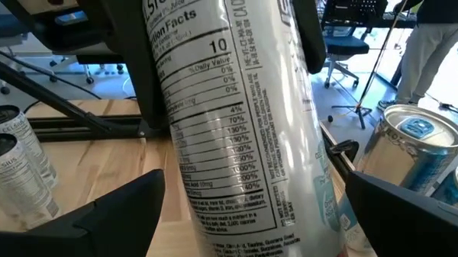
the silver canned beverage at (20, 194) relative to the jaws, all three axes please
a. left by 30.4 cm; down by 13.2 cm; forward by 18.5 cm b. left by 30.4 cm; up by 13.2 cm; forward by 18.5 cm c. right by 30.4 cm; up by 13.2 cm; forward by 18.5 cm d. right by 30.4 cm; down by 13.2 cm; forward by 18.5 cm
a
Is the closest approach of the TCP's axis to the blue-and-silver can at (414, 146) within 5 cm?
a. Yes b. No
b
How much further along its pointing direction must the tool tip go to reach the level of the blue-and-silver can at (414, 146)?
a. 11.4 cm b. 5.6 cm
b
